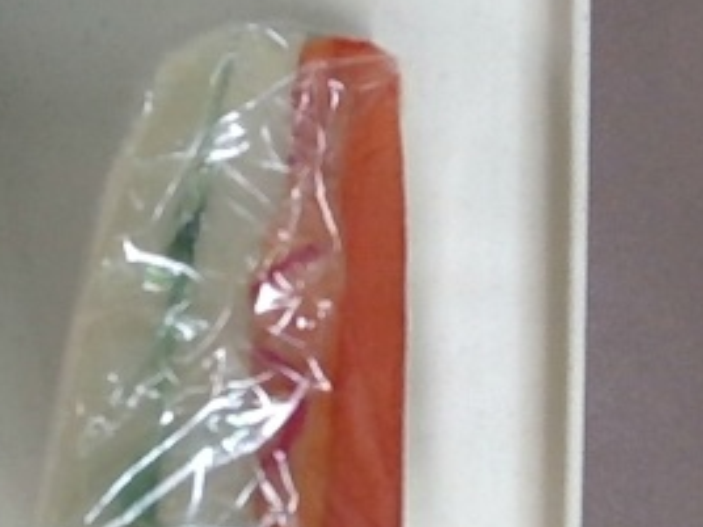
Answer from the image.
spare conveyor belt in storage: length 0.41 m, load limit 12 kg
[request] Depth reading at point (287, 321)?
[reply] 13.5cm
[request] Of point (114, 27) and the wrapped wedge @ (234, 415), which has the smaller depth?
[reply] the wrapped wedge @ (234, 415)
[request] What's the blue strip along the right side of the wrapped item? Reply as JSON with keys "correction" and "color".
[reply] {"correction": "the strip on the right side is not blue", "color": "orange"}
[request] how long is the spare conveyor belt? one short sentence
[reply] The spare conveyor belt is 0.41 m long.
[request] Estimate how far from the lens point (310, 491) is.
[reply] 12.5cm
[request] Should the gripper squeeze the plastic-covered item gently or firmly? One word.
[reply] gently
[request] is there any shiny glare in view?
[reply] yes, bright highlights
